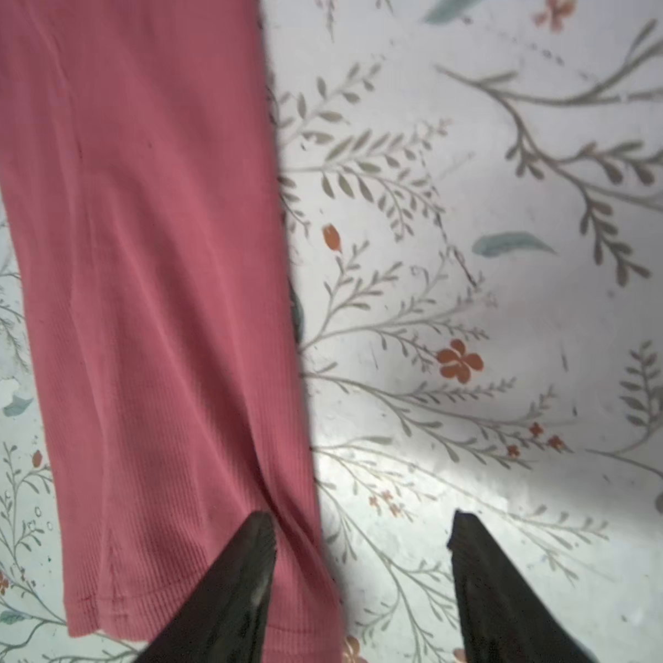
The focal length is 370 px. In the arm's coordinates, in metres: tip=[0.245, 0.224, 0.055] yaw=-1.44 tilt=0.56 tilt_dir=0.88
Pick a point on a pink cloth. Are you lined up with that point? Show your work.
Pink cloth: at (121, 90)
Where the gripper would land: (407, 462)
Offset right in the image ~ -0.119 m
Offset up in the image ~ 0.138 m
Image right, in the arm's axes = (cos(yaw), sin(yaw)) = (cos(-1.44), sin(-1.44)) = (0.130, -0.991)
Image up, in the arm's axes = (-sin(yaw), cos(yaw)) = (0.991, 0.130)
Move = offset right * image right + offset up * image up = -0.119 * (0.130, -0.991) + 0.138 * (0.991, 0.130) = (0.121, 0.136) m
Goal = tip + move = (0.245, 0.224) + (0.121, 0.136) = (0.366, 0.360) m
Distance to move = sqrt(0.121**2 + 0.136**2) = 0.182 m
Lined up (within 0.02 m)? 0.182 >= 0.02, so no
